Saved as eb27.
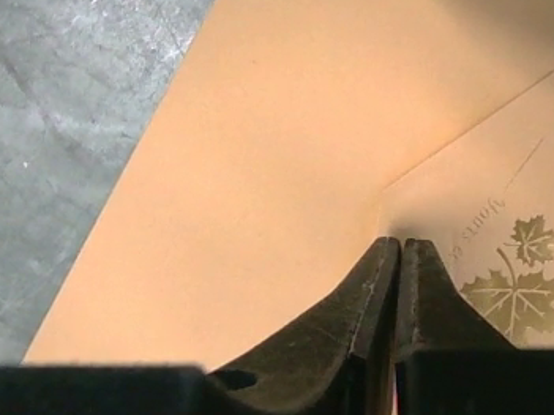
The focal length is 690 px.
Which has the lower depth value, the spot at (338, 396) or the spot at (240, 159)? The spot at (338, 396)
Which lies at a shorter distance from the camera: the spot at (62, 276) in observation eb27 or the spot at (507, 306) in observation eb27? The spot at (507, 306) in observation eb27
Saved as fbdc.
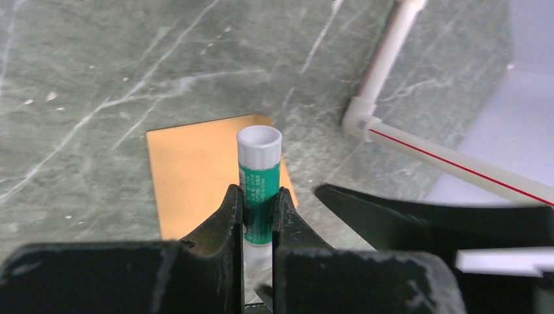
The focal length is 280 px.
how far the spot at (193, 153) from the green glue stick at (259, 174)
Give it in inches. Approximately 6.9 inches
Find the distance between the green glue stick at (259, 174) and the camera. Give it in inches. Approximately 4.7 inches
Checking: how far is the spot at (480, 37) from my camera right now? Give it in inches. Approximately 21.4 inches
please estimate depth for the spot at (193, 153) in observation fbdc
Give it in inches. Approximately 10.9 inches
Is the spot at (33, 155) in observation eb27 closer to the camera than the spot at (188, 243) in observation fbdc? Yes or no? No
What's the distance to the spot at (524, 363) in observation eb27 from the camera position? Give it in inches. Approximately 1.3 inches
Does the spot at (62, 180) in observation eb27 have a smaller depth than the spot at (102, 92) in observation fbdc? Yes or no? Yes
